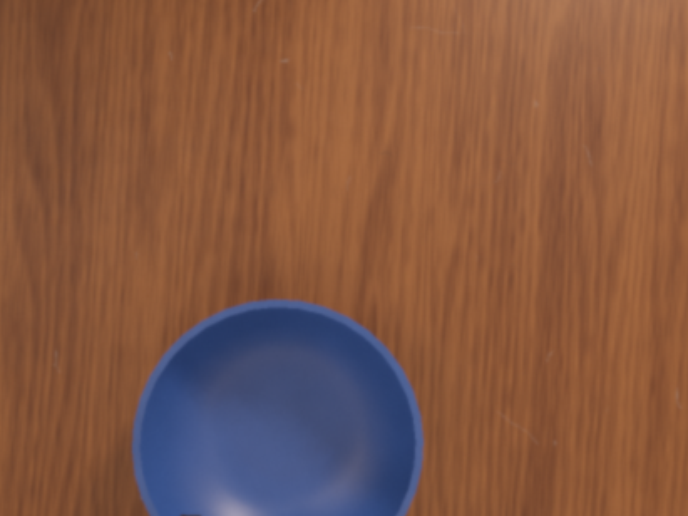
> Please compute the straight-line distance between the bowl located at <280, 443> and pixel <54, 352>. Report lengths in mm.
approximately 109 mm
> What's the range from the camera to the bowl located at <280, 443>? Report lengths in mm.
approximately 274 mm
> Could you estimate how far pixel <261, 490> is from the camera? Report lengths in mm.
approximately 274 mm
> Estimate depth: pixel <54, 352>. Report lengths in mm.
approximately 277 mm
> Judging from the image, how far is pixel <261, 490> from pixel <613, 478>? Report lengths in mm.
approximately 158 mm
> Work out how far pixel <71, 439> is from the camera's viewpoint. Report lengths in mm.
approximately 277 mm
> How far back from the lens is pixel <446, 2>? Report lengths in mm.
approximately 282 mm
